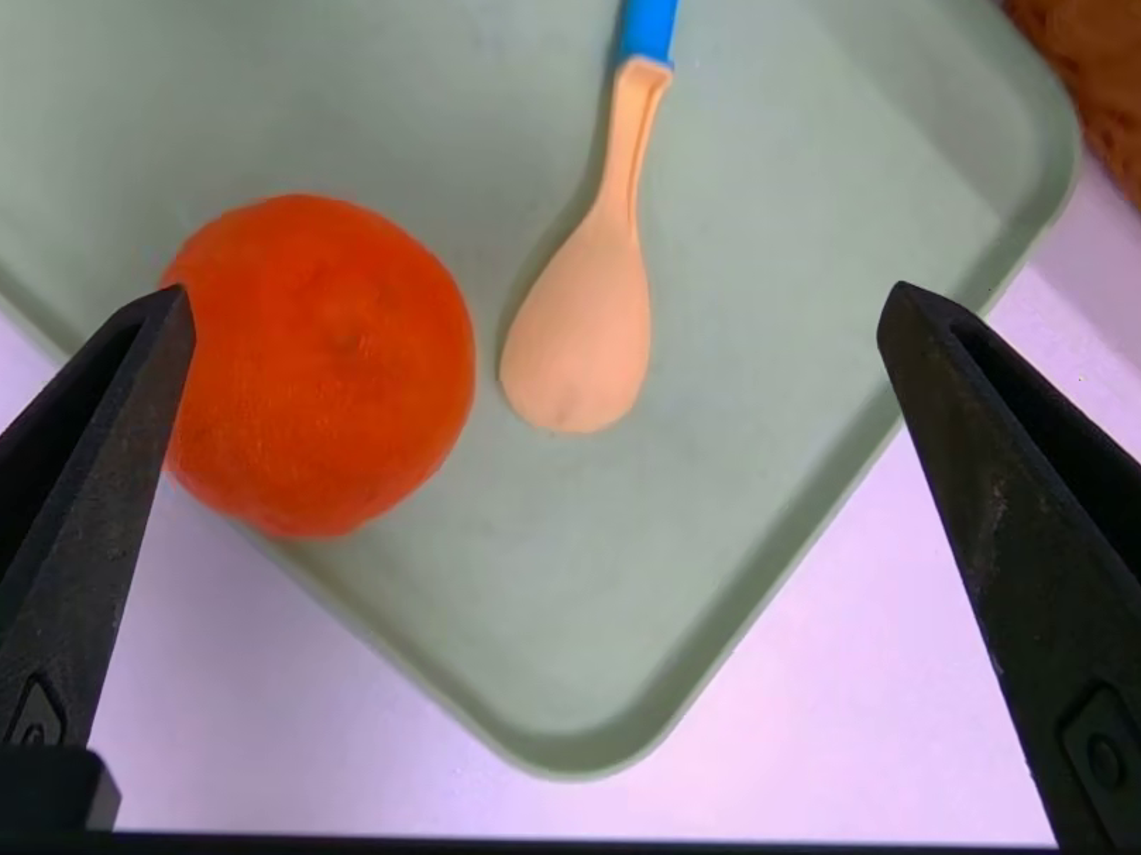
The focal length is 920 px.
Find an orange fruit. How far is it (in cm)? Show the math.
Pixel: (325, 408)
Edge pixels: (317, 196), (322, 534)
Size in the image = √((322 − 317)² + (534 − 196)²) = 338 px
Real size ≈ 6.7 cm
Depth = focal length × real size ÷ size in the image = 920 × 6.7 ÷ 338 = 18.2 cm
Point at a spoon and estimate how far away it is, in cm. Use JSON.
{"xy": [581, 330], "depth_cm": 24.7}
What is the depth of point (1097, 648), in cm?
7.6
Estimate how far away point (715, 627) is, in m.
0.259
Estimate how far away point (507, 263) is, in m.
0.255
